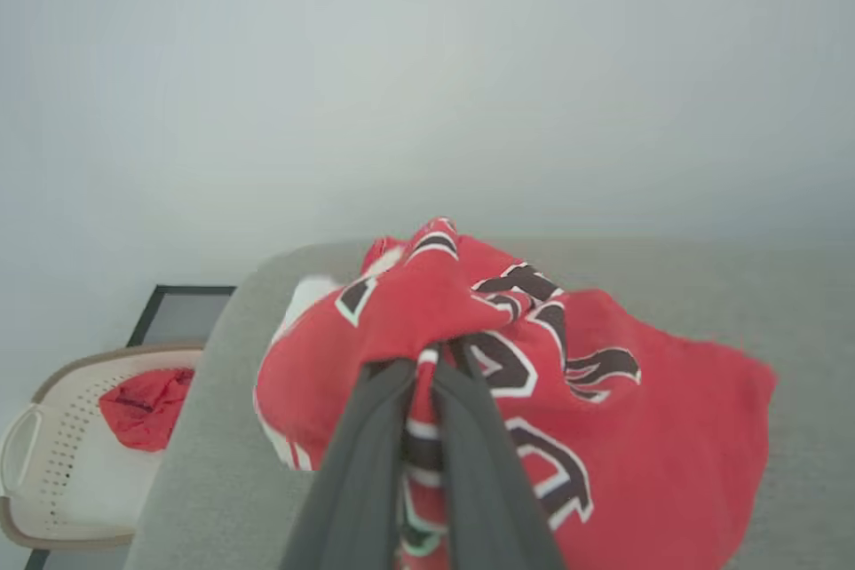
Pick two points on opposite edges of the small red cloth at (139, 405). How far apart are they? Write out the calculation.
True span: about 10.3 cm
Edge pixels: (125, 445), (152, 370)
Span in the image = sqrt((152 - 125)^2 + (445 - 370)^2) = 80 px
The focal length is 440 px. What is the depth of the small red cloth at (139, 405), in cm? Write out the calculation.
Depth = focal length * true span / span in the image = 440 * 10.3 / 80 = 56.6 cm
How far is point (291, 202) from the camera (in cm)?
57.5
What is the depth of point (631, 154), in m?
0.46
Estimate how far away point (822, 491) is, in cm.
23.7
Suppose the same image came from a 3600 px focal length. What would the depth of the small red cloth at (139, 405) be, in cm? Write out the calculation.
Depth = focal length * true span / span in the image = 3600 * 10.3 / 80 = 463.5 cm
